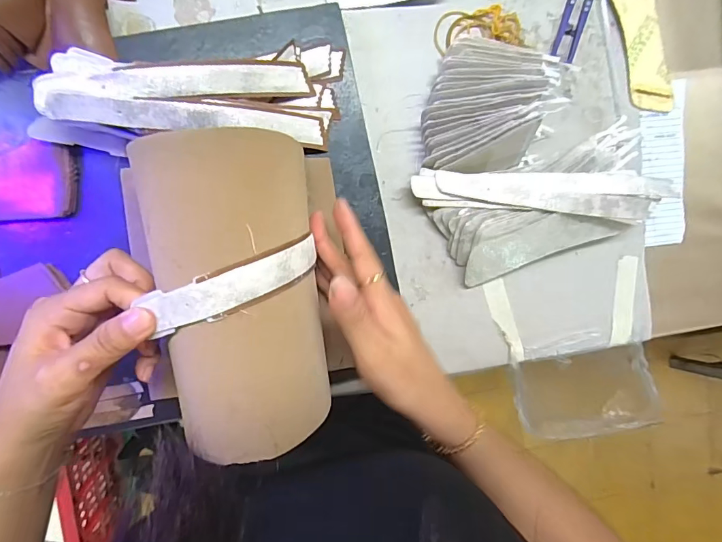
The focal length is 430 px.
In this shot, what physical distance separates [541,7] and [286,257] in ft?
1.084

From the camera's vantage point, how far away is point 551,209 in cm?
36.6

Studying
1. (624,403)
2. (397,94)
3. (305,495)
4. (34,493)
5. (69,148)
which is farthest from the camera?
(624,403)

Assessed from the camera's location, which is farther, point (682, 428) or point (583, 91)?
point (682, 428)

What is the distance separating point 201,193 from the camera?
8.59 inches

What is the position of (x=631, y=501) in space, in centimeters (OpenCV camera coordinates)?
(82.2, 70.3, 133.1)

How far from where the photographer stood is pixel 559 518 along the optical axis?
1.045ft

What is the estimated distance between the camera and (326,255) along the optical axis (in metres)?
0.310

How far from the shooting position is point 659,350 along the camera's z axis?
1.263 meters

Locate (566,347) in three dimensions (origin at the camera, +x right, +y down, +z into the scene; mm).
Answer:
(195, 73, 413)

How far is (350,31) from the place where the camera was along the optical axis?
361mm

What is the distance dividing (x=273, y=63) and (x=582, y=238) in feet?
0.965

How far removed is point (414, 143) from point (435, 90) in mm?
46

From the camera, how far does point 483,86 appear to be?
343 mm

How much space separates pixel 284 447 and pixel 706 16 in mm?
511

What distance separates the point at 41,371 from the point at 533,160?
39.3 cm

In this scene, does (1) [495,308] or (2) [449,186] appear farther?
(1) [495,308]

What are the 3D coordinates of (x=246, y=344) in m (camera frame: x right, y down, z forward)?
(-0.062, 0.039, 0.228)

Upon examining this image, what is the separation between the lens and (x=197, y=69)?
285 millimetres

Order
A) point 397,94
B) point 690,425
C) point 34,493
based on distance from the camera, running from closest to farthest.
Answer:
point 34,493, point 397,94, point 690,425

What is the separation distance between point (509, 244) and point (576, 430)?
0.903ft

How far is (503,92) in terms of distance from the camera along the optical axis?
1.113 ft

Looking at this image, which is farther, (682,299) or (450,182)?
(682,299)
